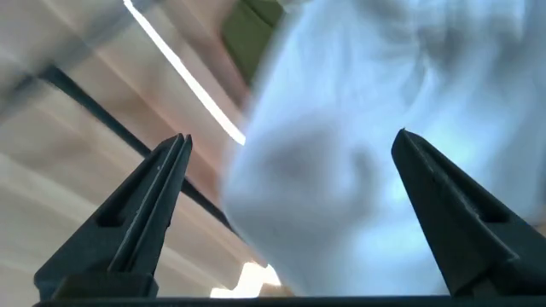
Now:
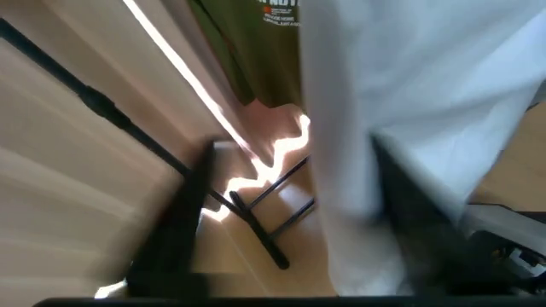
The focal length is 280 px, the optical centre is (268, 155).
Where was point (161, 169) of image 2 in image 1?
[217, 225]
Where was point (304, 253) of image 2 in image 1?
out of view
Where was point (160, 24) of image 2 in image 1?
[224, 106]
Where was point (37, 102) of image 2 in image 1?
[127, 170]
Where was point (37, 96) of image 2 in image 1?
[128, 165]
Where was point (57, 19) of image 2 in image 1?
[149, 108]
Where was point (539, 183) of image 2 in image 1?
out of view
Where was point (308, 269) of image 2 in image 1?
out of view
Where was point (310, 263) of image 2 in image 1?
out of view
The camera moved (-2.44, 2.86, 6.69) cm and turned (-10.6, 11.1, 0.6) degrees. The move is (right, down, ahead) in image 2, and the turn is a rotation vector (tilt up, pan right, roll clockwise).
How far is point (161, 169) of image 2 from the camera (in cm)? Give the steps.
In image 1: (217, 225)
Lens distortion: small
Corrected for the turn = (217, 225) rotated by (10.6, -11.1, -0.6) degrees = (161, 175)
Parallax in y = 175 − 169 = 6 px, too small to triangulate
Depth ≈ 99.8 cm
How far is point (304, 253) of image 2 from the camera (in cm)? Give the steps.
In image 1: out of view, so can't triangulate
Depth ≈ 110.7 cm
